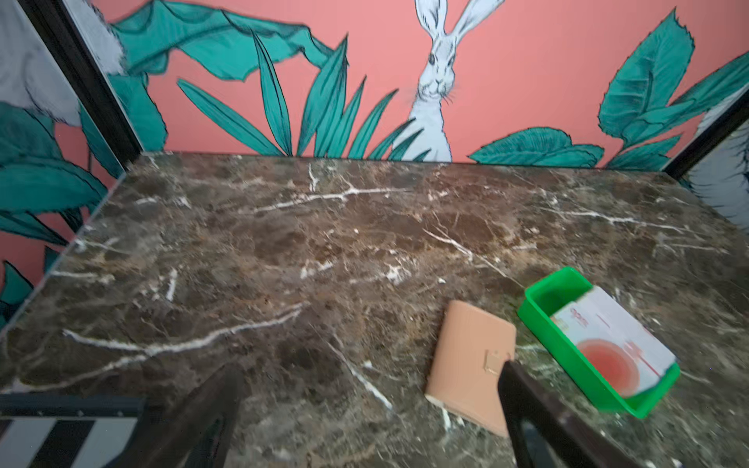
Left/right offset of the green tray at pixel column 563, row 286 with respect to the end effector? -> Estimate: 25.7 cm to the right.
Along the gripper's forward direction, how far do the fingertips have left to the green tray? -> 21.0 cm.
need to line the fingers up with the tan card holder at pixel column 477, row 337, which way, left or right? -> For the tan card holder, it's right.
remaining gripper advance to the tan card holder? -> 13.5 cm more.
